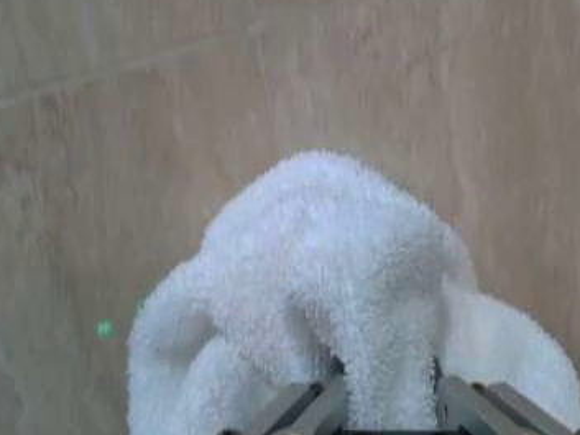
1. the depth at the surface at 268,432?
5.6 inches
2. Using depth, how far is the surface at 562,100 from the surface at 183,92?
6.7 inches
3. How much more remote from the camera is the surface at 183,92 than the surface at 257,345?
1.2 inches
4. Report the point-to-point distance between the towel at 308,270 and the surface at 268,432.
2.1 inches
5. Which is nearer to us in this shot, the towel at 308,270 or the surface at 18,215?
the towel at 308,270
